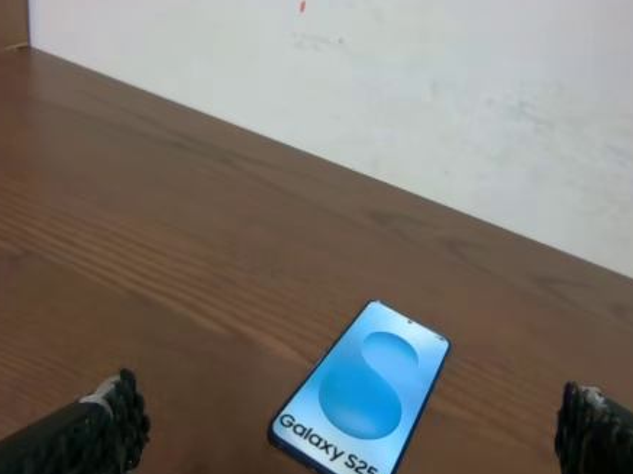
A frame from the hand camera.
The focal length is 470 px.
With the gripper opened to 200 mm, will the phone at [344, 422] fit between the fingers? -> Yes
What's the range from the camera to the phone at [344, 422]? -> Close to 28.3 cm.
